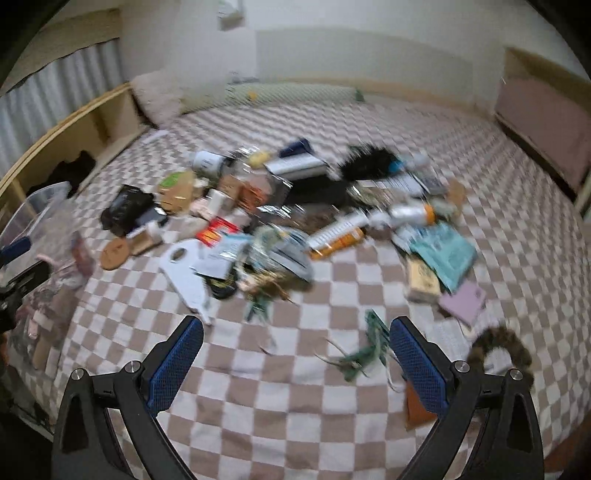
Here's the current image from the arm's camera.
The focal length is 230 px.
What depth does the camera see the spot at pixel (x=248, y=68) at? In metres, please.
0.876 metres

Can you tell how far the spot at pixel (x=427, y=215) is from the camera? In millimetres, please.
367 millimetres

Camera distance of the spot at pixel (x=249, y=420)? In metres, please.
0.213 metres

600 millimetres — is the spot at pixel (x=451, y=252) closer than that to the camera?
Yes

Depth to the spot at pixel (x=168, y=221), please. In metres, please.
0.462 metres

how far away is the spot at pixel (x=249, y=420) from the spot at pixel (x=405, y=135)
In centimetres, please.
87.5 centimetres

